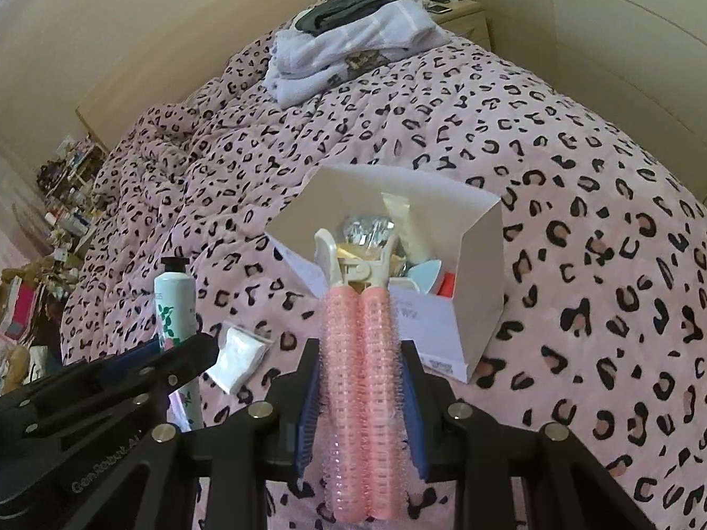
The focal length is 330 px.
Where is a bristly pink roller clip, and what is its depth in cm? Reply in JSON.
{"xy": [360, 365], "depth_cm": 10.4}
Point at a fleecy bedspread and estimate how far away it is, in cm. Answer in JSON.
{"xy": [594, 234], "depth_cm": 33.8}
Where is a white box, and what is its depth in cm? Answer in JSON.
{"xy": [459, 220], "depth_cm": 27.6}
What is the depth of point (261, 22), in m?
1.191
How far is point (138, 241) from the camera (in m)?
0.782
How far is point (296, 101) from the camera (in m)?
0.798
